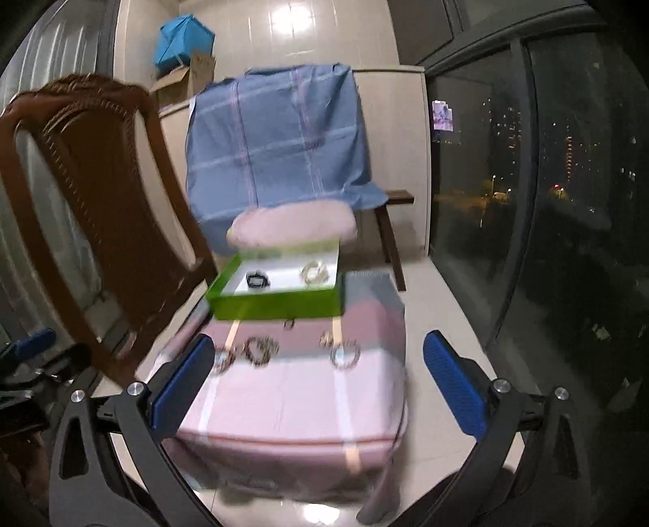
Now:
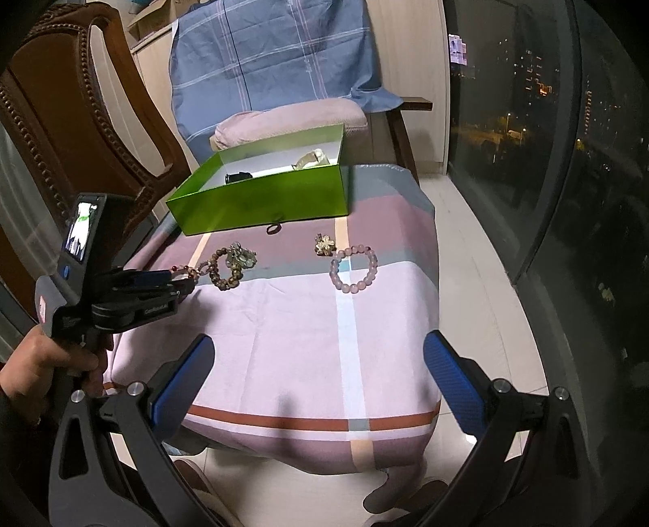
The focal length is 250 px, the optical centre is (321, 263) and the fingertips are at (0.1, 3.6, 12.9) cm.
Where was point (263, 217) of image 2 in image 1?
[280, 314]
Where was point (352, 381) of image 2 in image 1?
[345, 421]
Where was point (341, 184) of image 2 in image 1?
[337, 290]
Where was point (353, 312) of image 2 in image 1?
[344, 381]
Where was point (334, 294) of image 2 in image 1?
[332, 371]
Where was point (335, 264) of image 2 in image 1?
[333, 351]
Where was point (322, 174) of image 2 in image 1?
[323, 291]
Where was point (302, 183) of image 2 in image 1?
[309, 296]
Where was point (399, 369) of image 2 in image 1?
[373, 413]
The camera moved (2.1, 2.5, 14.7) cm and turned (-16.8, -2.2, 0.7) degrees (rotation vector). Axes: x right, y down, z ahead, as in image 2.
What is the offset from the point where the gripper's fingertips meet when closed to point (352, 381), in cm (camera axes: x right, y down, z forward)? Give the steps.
In image 1: (345, 421)
Lens distortion: too large to triangulate
Depth by eye ≈ 17.2 cm
Right of the camera ≈ 2.4 cm
Down from the camera ≈ 8.9 cm
From the fingertips = (right, down, depth) - fingertips = (2.4, 8.9, 17.2) - (0.1, 3.6, 12.9) = (2.3, 5.3, 4.3) cm
Between the fingers? no
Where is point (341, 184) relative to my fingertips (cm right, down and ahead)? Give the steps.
In image 1: (337, 290)
Lens distortion: too large to triangulate
Depth by eye ≈ 28.4 cm
Right of the camera ≈ 2.4 cm
Down from the camera ≈ -9.3 cm
From the fingertips = (right, down, depth) - fingertips = (2.4, -9.3, 28.4) - (0.1, 3.6, 12.9) = (2.3, -12.9, 15.5) cm
Between the fingers? no
